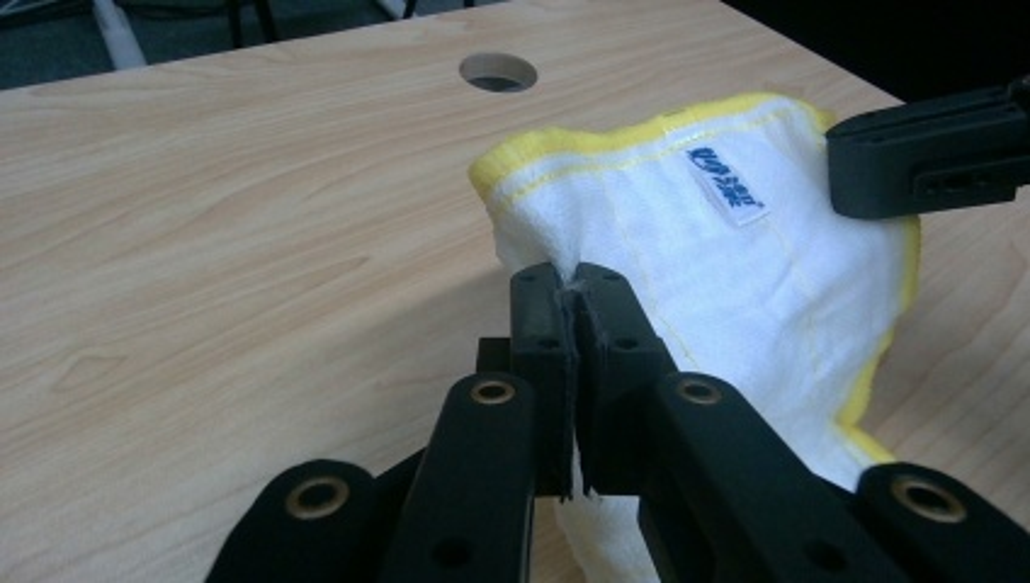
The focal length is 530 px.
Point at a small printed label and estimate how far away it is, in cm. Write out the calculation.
Location: (732, 195)
Endpoints: (692, 151), (753, 220)
Span in pixels = √((753 − 692)² + (220 − 151)²) = 92 px
Real span ≈ 2.3 cm
Distance from the camera = focal length × real span ÷ span in pixels = 530 × 2.3 ÷ 92 = 13.2 cm
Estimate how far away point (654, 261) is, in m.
0.11
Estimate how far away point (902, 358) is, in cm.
22.2
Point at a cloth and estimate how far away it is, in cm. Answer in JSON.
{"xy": [681, 200], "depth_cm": 12.5}
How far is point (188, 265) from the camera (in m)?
0.21
